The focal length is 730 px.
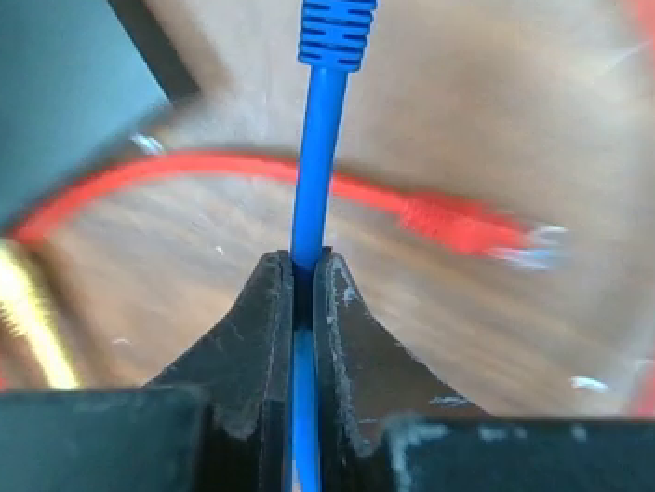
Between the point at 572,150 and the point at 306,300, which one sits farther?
the point at 572,150

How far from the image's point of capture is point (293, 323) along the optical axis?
11.4cm

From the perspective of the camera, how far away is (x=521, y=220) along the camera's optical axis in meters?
0.204

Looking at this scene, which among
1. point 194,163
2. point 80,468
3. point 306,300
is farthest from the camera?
point 194,163

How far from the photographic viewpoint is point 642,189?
195 mm

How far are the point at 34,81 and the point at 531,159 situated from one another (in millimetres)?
137

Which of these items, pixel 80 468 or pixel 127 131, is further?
pixel 127 131

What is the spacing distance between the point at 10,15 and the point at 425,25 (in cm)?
11.2

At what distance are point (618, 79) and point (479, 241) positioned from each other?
2.19 inches

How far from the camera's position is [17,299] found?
9.01 inches

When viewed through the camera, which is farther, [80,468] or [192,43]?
[192,43]

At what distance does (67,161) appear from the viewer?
0.651 feet

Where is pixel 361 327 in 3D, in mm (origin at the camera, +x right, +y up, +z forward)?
(5, -11, 105)

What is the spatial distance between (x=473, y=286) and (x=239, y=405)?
14.4 cm

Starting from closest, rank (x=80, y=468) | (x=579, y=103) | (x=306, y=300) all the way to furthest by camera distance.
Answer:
1. (x=80, y=468)
2. (x=306, y=300)
3. (x=579, y=103)

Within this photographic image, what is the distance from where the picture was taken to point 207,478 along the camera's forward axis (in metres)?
0.044

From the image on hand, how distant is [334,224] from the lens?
0.705ft

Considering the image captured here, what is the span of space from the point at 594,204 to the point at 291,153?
0.085 m

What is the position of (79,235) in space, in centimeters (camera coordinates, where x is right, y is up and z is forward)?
(-8.0, 0.3, 23.3)

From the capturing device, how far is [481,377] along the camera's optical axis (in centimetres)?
21.9

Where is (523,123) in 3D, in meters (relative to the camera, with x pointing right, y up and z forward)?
(0.053, 0.033, 0.197)

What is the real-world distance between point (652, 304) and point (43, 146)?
17.3 cm

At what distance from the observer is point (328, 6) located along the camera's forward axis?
113mm
